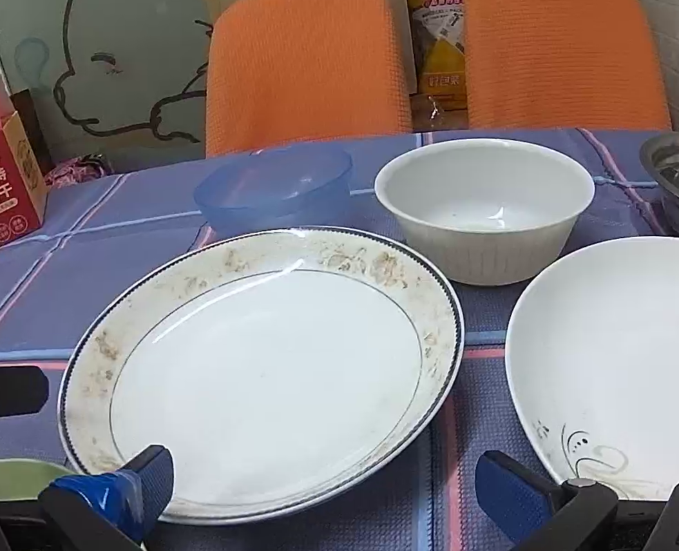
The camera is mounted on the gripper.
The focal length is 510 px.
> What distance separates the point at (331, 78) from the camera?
79.8 cm.
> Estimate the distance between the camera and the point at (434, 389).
17.1 cm.
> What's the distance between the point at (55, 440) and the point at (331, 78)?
72.1 cm.
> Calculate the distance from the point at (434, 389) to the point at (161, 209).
30.2 cm.
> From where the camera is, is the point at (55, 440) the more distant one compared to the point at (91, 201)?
No.
